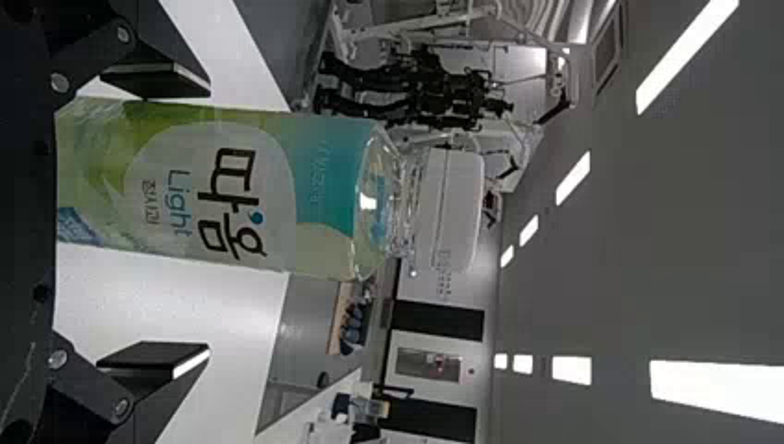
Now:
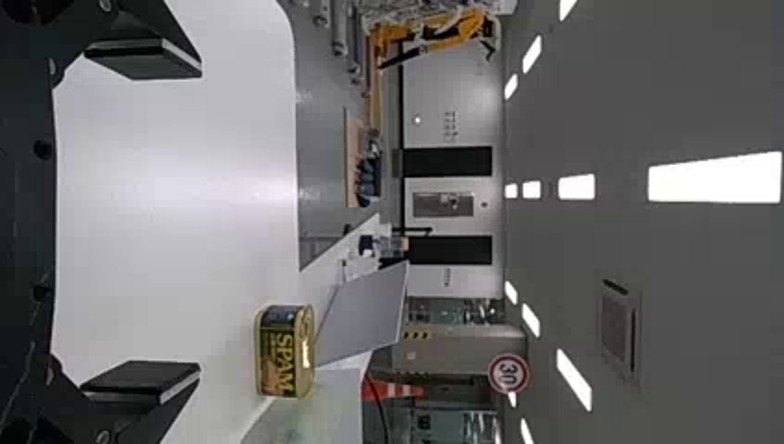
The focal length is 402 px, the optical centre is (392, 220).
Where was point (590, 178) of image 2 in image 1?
[587, 361]
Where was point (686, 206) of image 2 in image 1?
[696, 411]
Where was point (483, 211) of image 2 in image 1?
[469, 379]
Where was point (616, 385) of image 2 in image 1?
out of view
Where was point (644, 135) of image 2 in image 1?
[642, 325]
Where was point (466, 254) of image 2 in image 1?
[447, 426]
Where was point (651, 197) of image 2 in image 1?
[655, 394]
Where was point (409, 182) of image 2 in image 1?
[396, 334]
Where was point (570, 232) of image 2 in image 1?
[564, 419]
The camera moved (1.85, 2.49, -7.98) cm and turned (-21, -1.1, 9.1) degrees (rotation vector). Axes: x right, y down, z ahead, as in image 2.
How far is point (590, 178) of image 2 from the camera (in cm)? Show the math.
In image 1: (587, 361)
Lens distortion: small
With the camera's turn undone = (587, 361) rotated by (21, 1.1, -9.1) degrees = (596, 178)
Shift in x = 596 − 590 = 6 px, too small to triangulate
Depth by eye ≈ 462.2 cm
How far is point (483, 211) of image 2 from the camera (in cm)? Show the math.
In image 1: (469, 379)
Lens distortion: small
With the camera's turn undone = (469, 379) rotated by (21, 1.1, -9.1) degrees = (483, 211)
Shift in x = 483 − 483 = 0 px, too small to triangulate
Depth by eye ≈ 1016.5 cm
